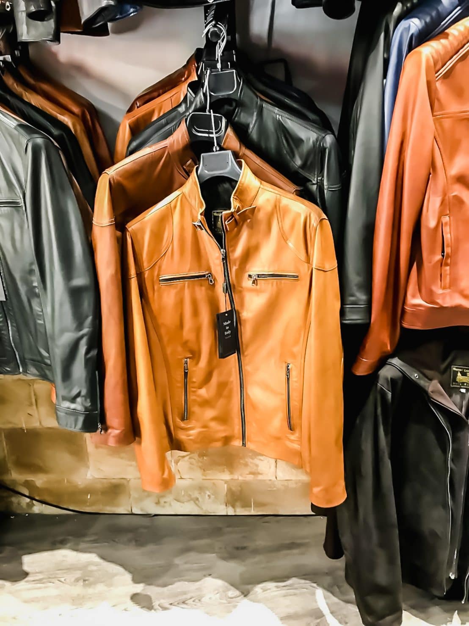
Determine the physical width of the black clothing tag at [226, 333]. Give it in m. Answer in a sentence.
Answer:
The real width of the black clothing tag at [226, 333] is roughly 0.042 m.
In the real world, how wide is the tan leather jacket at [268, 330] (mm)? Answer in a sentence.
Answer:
Side to side, the width of the tan leather jacket at [268, 330] is about 497 mm.
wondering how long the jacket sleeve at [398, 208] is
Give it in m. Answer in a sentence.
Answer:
Taking its longest dimension, the jacket sleeve at [398, 208] measures about 0.711 m.
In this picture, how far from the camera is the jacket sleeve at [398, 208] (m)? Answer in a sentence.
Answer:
The z-distance from the camera to the jacket sleeve at [398, 208] is 1.730 m.
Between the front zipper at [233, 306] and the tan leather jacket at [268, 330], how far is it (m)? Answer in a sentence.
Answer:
The tan leather jacket at [268, 330] and the front zipper at [233, 306] sit about 0.102 m from each other.
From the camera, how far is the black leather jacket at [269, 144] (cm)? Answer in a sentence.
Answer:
The distance from the camera to the black leather jacket at [269, 144] is 180.1 cm.
